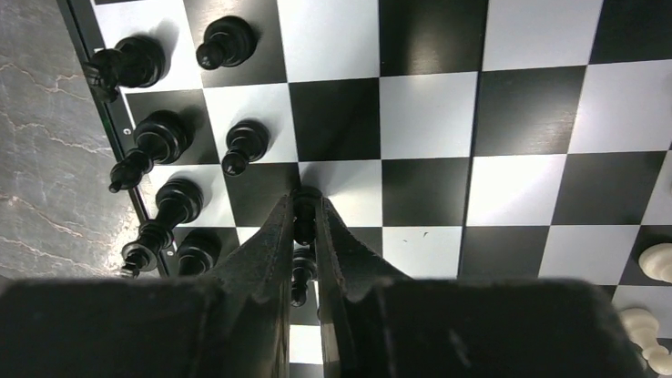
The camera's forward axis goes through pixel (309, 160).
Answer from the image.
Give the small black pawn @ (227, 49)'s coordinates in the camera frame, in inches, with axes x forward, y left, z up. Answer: [4.8, 1.0, 1.4]
